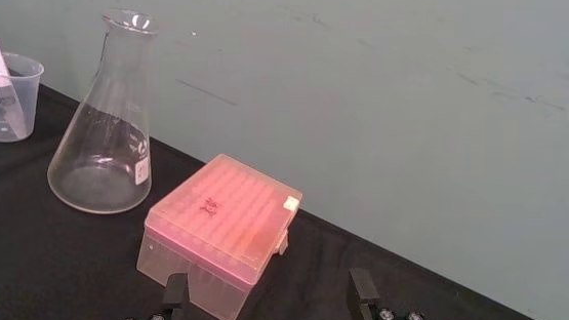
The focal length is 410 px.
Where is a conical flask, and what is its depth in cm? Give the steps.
Location: (98, 172)
Opposite edges: (87, 212), (154, 23)
Apparent size = √((154 - 87)² + (212 - 23)²) = 201 px
True size ≈ 15.3 cm
Depth = focal length × true size / apparent size = 410 × 15.3 / 201 = 31.2 cm
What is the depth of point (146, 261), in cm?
27.5
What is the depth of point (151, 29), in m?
0.28
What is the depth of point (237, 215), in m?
0.29
